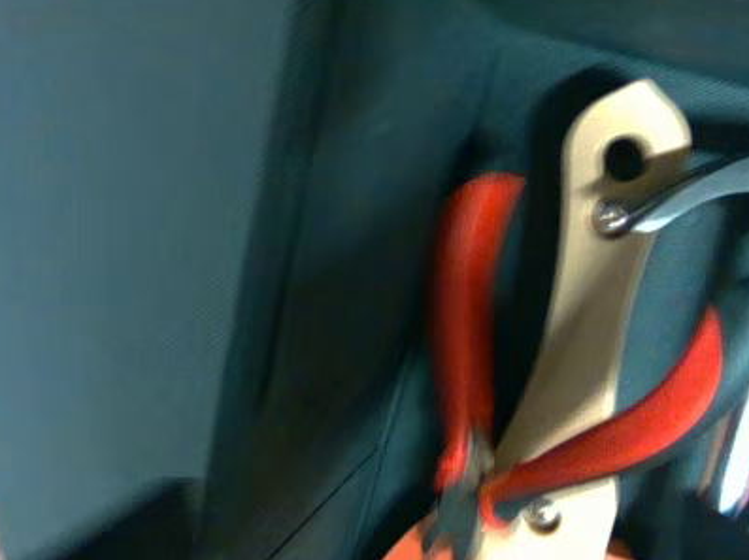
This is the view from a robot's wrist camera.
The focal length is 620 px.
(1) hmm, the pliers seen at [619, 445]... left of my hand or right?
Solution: right
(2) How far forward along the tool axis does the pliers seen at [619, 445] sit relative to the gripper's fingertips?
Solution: approx. 3.1 cm
